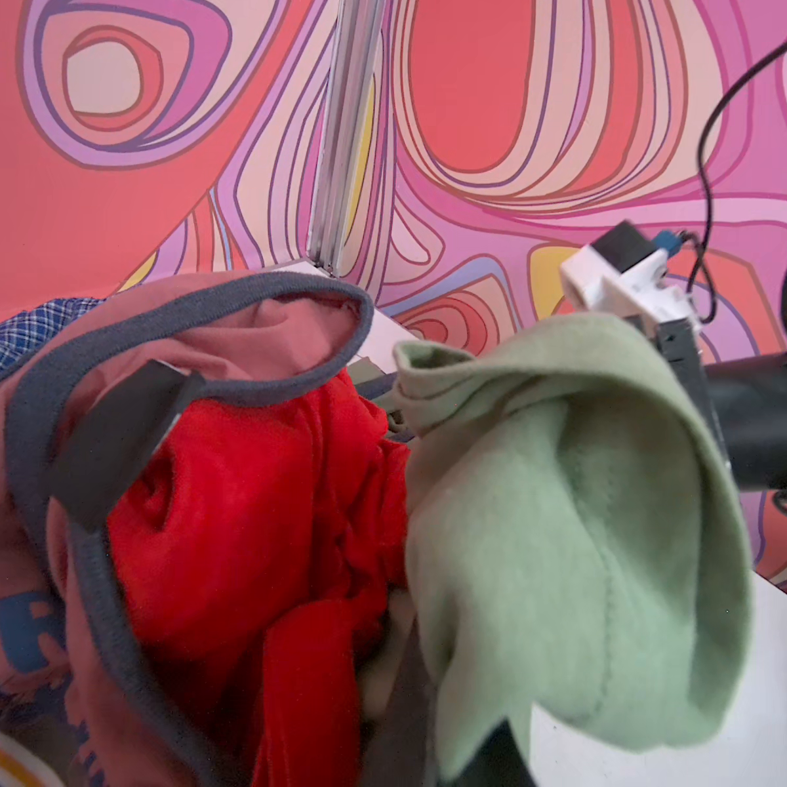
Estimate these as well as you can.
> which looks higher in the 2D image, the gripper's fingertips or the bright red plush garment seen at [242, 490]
the bright red plush garment seen at [242, 490]
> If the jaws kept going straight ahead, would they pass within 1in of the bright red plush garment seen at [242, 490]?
no
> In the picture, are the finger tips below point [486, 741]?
no
